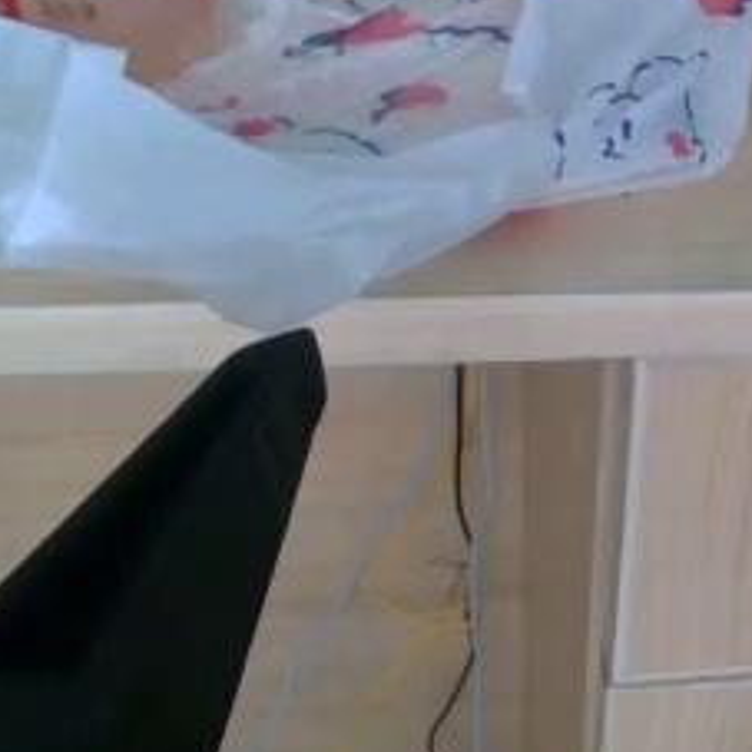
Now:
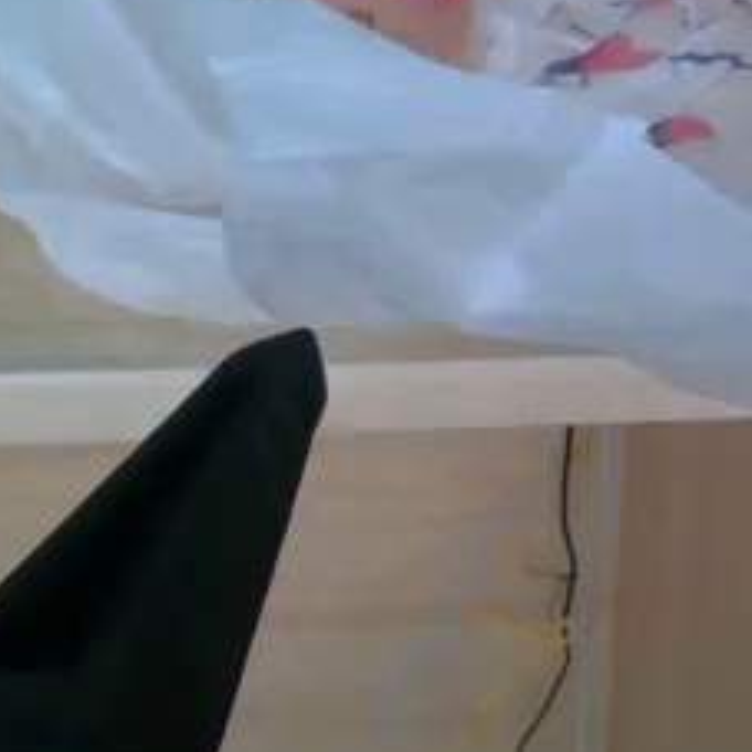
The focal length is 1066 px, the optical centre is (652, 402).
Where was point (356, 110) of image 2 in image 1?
out of view
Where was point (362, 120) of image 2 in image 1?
out of view
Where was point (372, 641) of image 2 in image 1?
[269, 626]
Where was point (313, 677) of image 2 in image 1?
hidden
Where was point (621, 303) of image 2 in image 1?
[138, 229]
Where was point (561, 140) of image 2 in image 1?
[36, 67]
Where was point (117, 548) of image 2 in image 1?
on the gripper
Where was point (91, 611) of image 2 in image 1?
on the gripper
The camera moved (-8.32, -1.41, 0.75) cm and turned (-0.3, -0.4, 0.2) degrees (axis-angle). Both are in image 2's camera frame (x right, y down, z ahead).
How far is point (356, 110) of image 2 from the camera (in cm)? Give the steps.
Match in image 1: out of view, so can't triangulate
Estimated depth ~ 15.4 cm
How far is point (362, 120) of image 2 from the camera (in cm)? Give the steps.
Match in image 1: out of view, so can't triangulate
Estimated depth ~ 15.4 cm
